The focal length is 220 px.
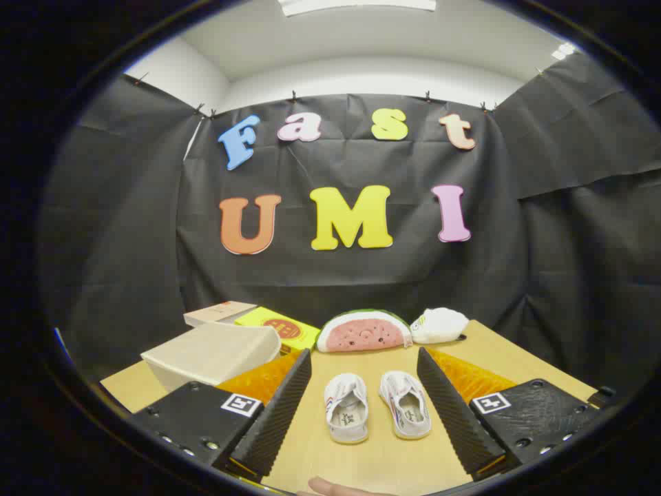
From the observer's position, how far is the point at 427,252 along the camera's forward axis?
0.899 metres

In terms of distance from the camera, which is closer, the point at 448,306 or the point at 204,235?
the point at 448,306

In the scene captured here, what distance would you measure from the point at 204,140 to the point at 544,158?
1.887 m

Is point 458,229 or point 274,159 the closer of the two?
point 458,229

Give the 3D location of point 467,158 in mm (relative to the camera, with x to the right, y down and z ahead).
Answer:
(670, -539, 878)

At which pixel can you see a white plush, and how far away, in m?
(440, 325), 0.572 m

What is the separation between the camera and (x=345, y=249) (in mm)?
955

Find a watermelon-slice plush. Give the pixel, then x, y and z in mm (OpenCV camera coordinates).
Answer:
(364, 333), at (92, 286, 602)

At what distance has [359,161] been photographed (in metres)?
0.954

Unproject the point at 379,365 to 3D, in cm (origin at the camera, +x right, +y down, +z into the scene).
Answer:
(11.7, 35.9, 50.2)

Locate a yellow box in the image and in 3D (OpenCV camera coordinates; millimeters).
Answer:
(279,326), at (-173, 288, 667)

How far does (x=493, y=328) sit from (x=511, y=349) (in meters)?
0.569

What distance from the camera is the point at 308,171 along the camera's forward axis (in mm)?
987

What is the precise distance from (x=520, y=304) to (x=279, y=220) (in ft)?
4.344

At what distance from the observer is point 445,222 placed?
892 millimetres

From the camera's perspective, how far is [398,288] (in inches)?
35.95

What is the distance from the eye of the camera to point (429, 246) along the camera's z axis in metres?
0.899

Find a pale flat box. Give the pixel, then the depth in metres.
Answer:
(219, 311), 0.717 metres

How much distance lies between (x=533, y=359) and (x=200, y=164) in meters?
1.742

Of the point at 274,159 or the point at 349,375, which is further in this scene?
the point at 274,159

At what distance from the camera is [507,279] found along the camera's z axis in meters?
0.828

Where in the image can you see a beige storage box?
(212, 355)
